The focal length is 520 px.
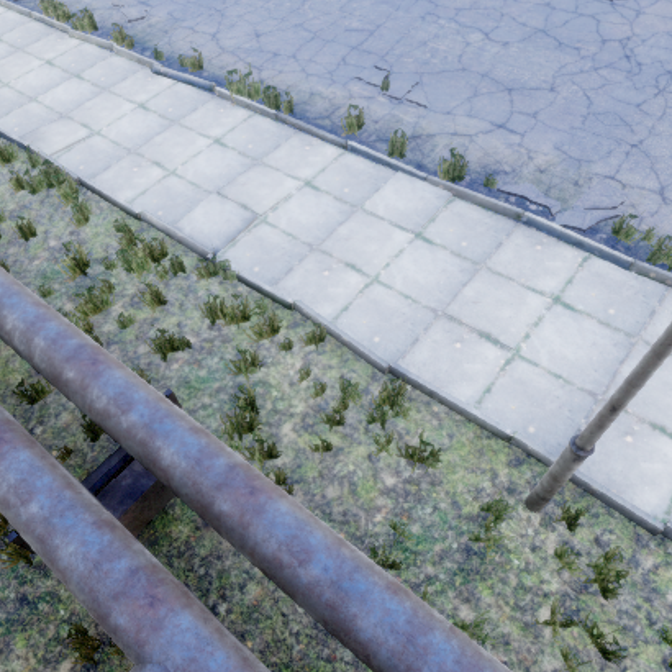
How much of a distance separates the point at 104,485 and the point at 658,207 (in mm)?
7820

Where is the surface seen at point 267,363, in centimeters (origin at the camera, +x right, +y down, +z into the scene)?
(-83, 35, 623)

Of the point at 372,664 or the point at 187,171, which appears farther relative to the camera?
the point at 187,171

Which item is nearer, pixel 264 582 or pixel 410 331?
pixel 264 582

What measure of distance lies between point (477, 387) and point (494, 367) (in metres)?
0.34

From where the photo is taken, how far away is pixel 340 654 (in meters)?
4.32

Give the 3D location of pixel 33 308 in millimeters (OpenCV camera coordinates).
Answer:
(-3066, -259, 5179)

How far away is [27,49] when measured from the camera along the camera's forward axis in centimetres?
1140

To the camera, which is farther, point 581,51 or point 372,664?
point 581,51

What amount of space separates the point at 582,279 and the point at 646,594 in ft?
12.3

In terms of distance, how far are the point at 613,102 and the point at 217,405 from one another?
8.13 meters

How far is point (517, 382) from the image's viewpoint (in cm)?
596

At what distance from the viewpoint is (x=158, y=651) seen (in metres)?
3.27

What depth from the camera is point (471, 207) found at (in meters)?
7.77

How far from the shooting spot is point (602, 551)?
15.8 ft

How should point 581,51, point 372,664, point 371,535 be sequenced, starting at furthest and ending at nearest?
point 581,51 → point 371,535 → point 372,664

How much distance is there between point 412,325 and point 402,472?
194 centimetres

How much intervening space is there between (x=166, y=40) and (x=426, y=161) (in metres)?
6.69

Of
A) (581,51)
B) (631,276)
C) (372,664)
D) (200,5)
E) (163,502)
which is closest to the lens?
(372,664)

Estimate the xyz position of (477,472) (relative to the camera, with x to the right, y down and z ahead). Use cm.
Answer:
(143, 141, 532)

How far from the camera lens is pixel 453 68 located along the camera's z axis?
10.1 meters

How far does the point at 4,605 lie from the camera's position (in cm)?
461

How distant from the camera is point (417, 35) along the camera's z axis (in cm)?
1088
